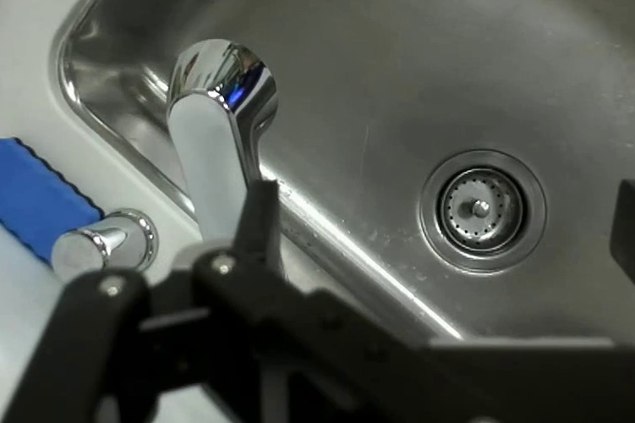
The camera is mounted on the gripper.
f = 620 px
Q: Give me the direct distance from the blue sponge-like block at pixel <20, 189> to the tap at pixel <223, 90>.
A: around 11.1 in
Q: How far is the tap at pixel <223, 90> from me, looking through this camera?
A: around 11.7 in
Q: camera to the blue sponge-like block at pixel <20, 189> distance pls
A: around 19.4 in
Q: Please check if the tap at pixel <223, 90>'s width goes beyond 3 in. (yes/no)
A: no
Q: What is the longest measurement of the tap at pixel <223, 90>?
A: around 3.6 in
